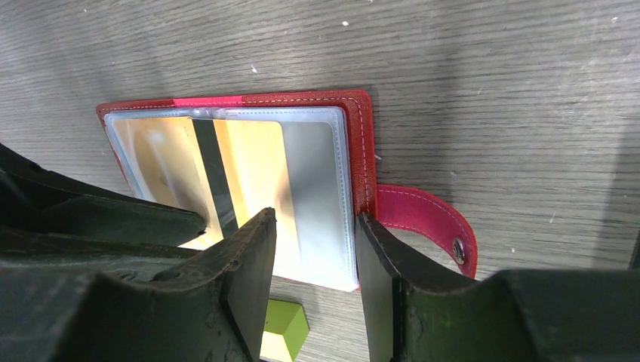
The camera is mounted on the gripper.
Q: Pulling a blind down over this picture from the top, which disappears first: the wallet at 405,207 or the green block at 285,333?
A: the wallet
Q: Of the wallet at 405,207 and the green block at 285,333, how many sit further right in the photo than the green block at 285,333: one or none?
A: one
